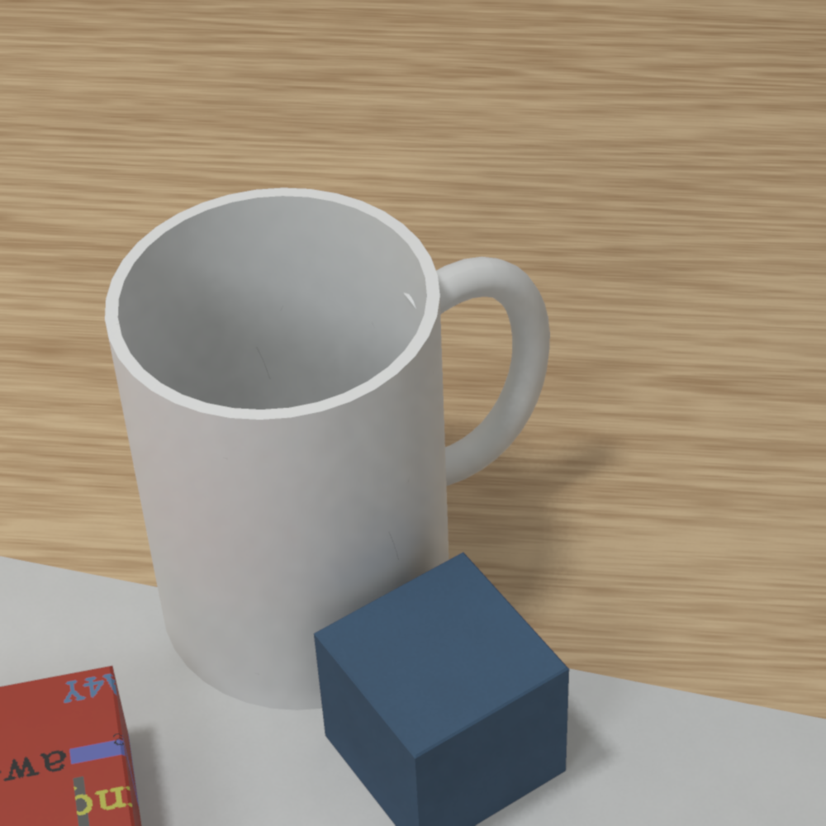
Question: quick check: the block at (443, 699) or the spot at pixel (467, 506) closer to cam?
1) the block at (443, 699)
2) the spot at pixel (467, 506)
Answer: 1) the block at (443, 699)

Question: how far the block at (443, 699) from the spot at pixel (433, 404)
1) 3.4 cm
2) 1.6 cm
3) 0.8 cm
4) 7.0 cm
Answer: 4) 7.0 cm

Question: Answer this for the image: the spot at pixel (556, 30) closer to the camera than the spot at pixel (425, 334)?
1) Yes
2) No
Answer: 2) No

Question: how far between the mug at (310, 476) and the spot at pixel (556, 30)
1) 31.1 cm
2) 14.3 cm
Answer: 1) 31.1 cm

